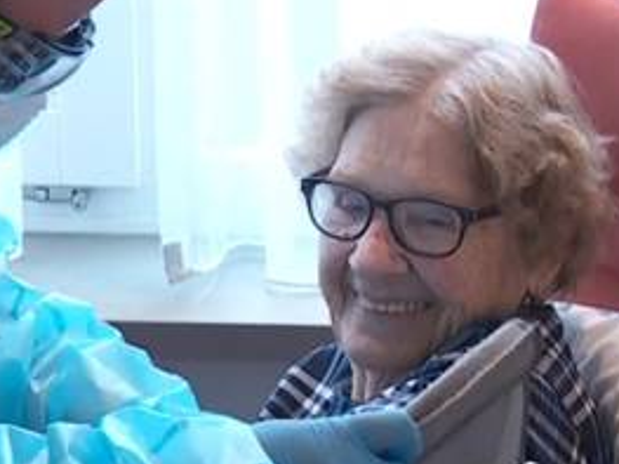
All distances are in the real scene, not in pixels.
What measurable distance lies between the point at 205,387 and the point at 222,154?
0.86ft

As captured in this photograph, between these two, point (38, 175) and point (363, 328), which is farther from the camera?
point (38, 175)

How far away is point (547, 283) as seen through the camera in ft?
4.35

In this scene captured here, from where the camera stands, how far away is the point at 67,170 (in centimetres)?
195

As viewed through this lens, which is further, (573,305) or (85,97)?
(85,97)

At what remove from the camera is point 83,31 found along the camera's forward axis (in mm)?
1056

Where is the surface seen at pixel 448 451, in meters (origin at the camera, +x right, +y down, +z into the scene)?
(0.09, 0.15, 1.08)

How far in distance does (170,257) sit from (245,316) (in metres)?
0.11

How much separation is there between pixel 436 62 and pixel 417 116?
0.16 ft

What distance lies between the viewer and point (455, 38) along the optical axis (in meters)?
1.35

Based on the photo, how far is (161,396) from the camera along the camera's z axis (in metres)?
1.26

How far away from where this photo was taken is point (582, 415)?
1234mm

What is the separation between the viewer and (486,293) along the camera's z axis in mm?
1298

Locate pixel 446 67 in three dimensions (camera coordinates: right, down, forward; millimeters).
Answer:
(110, -132, 1323)

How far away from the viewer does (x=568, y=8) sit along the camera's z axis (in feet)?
4.77

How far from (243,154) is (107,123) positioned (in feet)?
0.77

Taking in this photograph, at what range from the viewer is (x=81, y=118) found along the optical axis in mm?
1934

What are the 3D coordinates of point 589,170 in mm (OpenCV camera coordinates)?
(221, -48, 1290)

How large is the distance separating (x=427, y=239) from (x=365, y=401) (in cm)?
16

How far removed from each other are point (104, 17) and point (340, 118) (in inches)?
23.2
